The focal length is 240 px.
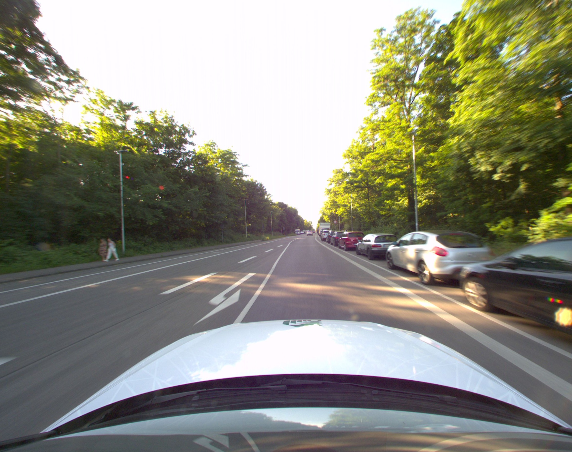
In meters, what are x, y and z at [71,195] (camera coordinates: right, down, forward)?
(-14.02, -1.99, 16.40)

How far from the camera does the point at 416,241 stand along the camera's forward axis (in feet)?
23.1

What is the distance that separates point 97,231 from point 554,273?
25.4 metres

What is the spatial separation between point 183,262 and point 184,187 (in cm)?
1723

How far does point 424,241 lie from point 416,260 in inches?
23.5

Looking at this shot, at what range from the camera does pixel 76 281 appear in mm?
9336

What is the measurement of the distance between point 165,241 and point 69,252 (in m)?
11.1

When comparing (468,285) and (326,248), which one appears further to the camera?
(326,248)

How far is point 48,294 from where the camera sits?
280 inches

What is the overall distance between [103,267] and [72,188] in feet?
27.7

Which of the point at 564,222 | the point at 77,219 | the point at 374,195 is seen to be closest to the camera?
the point at 564,222

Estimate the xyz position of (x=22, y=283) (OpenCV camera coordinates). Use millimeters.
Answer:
(-10781, 2338, 10312)

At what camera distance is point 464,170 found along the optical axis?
12127mm

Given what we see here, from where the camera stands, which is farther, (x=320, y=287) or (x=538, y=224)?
(x=538, y=224)

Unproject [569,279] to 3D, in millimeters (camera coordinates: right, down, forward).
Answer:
(3467, 637, 2683)

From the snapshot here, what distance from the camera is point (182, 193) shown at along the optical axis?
89.8ft

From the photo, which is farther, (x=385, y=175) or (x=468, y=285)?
(x=385, y=175)

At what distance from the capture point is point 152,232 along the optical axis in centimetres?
2399

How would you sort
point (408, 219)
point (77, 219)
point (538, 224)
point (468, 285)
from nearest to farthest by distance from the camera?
point (468, 285) < point (538, 224) < point (77, 219) < point (408, 219)

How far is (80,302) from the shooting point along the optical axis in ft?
19.2

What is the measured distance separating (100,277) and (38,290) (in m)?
2.10

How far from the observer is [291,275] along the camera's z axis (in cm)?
806

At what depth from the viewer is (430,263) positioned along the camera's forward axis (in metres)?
6.04
